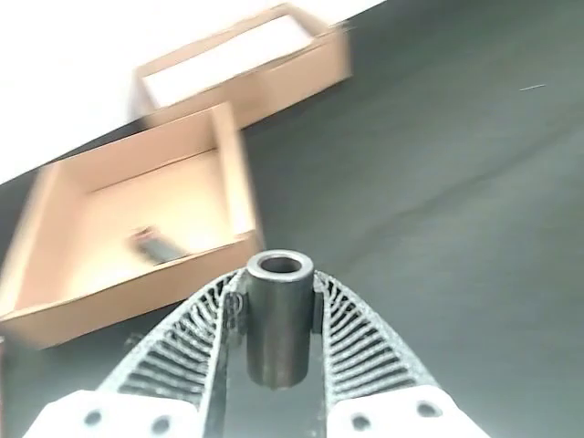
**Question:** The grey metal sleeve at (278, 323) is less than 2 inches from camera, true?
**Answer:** No

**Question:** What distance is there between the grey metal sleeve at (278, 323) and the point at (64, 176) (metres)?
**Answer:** 0.312 metres

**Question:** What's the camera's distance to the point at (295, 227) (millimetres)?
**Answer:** Roughly 294 millimetres.

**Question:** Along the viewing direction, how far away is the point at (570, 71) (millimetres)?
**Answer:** Estimated at 336 millimetres.

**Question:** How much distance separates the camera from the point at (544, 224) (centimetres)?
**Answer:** Somewhere near 24.7 centimetres.

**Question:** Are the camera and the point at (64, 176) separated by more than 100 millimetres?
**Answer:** Yes

